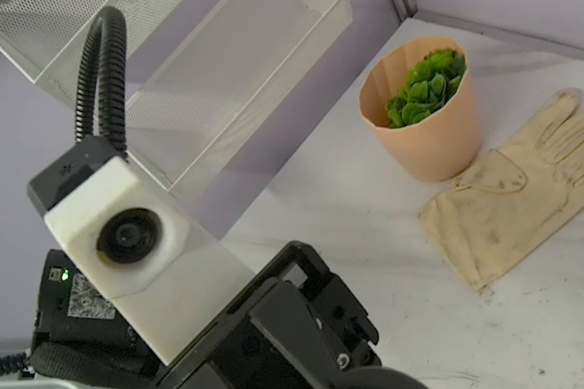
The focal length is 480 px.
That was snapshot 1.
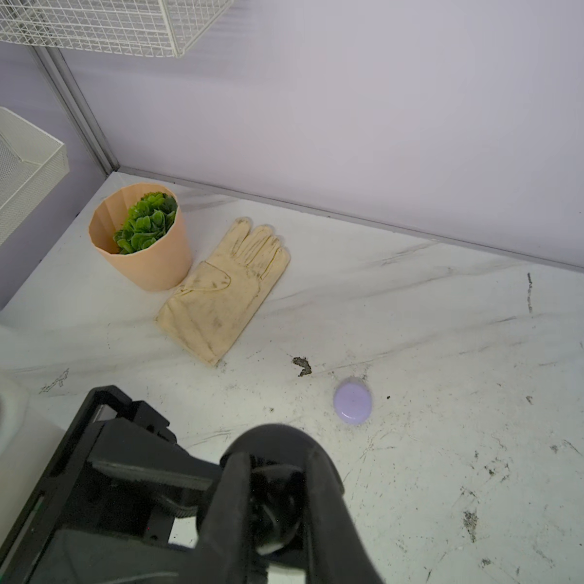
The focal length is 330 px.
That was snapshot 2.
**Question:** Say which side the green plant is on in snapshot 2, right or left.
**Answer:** left

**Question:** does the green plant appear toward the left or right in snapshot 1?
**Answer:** right

